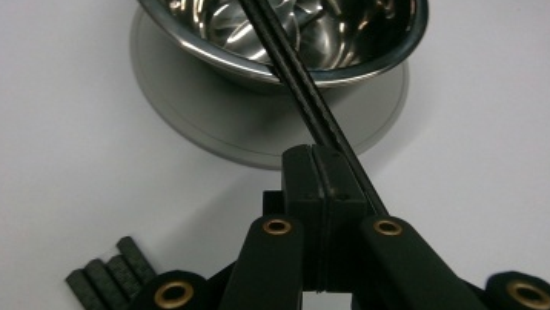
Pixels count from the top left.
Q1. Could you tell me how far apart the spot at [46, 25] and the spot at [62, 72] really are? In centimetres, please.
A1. 3.4 centimetres

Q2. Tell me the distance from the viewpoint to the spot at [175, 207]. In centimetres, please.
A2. 14.4 centimetres

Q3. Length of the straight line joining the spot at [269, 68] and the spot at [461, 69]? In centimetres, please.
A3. 16.9 centimetres

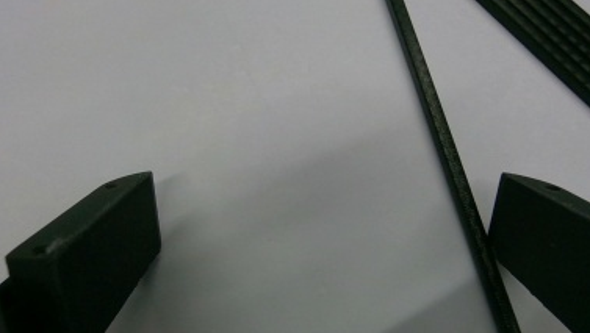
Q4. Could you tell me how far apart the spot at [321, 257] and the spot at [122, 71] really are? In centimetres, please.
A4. 9.9 centimetres

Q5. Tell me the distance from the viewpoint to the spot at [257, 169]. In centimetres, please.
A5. 11.1 centimetres

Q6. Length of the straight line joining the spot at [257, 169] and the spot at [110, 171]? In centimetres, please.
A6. 5.0 centimetres

